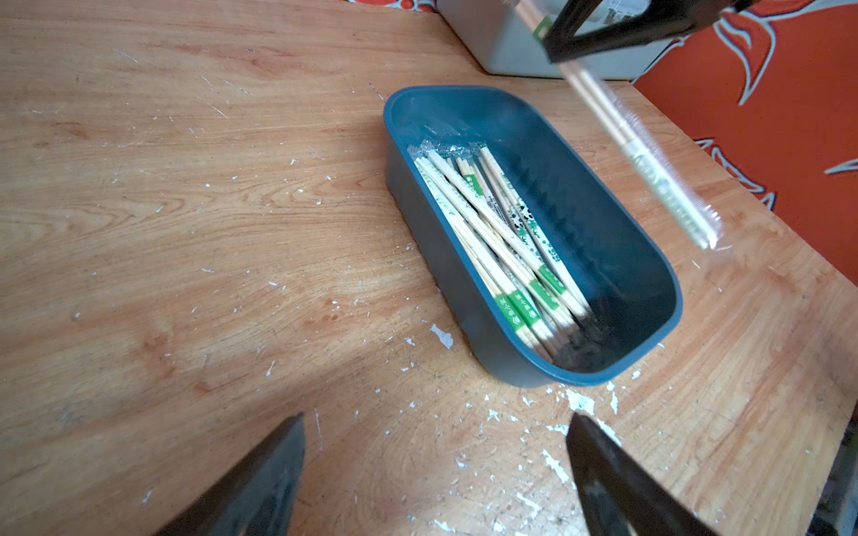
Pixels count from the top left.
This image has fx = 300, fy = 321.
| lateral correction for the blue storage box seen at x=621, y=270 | Right |
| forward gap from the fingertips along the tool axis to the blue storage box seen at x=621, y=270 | 6 inches |
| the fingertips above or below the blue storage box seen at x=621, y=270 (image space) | Below |
